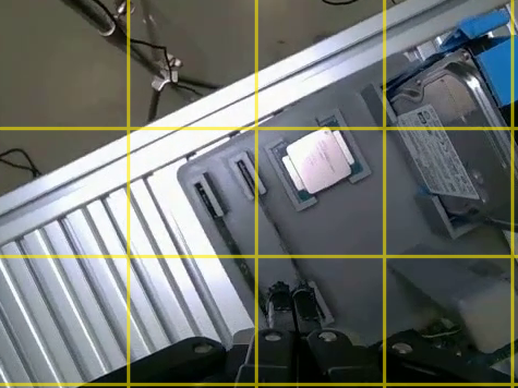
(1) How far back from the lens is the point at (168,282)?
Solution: 0.352 m
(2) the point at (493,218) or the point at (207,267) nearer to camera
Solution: the point at (493,218)
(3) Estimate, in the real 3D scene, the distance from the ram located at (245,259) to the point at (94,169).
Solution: 0.145 m
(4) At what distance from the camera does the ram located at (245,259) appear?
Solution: 0.344 m
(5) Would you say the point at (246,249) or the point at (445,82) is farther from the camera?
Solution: the point at (246,249)
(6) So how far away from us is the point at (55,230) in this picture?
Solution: 0.352 m
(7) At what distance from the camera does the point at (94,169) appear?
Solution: 0.351 m
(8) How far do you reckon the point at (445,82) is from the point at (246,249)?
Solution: 0.194 m
